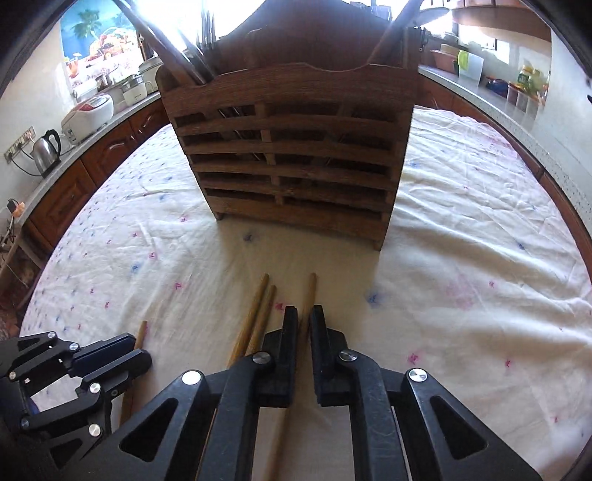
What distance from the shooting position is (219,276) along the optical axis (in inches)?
5.90

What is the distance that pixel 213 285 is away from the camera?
5.74 inches

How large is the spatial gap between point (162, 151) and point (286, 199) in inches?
12.70

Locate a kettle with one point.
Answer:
(46, 150)

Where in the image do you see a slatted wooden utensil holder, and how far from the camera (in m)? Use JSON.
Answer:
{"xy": [292, 148], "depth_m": 0.112}

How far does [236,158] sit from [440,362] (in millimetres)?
174

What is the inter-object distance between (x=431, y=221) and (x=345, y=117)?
0.117 meters

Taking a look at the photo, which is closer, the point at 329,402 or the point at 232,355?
the point at 329,402

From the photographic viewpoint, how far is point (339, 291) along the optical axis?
0.136 meters

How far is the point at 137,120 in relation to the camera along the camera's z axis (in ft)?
2.730

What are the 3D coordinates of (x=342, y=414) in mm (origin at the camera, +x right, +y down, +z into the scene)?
(21, 80, 92)

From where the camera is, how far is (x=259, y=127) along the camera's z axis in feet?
0.348

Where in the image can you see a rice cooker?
(89,111)

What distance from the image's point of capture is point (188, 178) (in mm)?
237

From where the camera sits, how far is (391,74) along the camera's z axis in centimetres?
6.6

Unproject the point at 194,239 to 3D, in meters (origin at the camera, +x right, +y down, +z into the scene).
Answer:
(-0.088, -0.012, 0.173)

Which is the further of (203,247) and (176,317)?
(203,247)

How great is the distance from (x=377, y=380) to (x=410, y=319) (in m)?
0.066

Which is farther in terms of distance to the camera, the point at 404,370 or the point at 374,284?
the point at 374,284

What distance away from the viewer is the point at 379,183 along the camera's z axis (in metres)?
0.112
